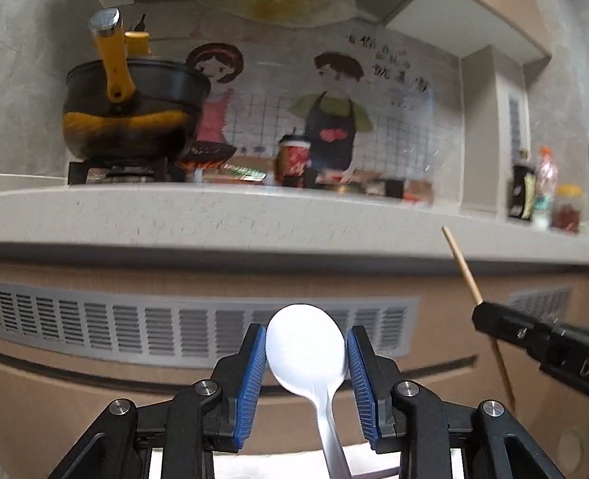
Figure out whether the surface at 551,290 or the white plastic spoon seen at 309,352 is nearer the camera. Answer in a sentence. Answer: Between the surface at 551,290 and the white plastic spoon seen at 309,352, the nearer to the camera turns out to be the white plastic spoon seen at 309,352.
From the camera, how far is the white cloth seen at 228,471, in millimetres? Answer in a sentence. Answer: Looking through the camera, the white cloth seen at 228,471 is about 273 mm away.
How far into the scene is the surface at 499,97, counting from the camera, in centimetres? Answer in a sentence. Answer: The camera sees the surface at 499,97 at a depth of 74.8 cm.
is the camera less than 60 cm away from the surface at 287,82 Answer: no
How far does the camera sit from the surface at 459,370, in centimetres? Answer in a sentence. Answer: The distance between the lens and the surface at 459,370 is 37.4 cm.
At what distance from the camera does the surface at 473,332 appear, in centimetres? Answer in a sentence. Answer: The z-distance from the camera to the surface at 473,332 is 35.9 cm.
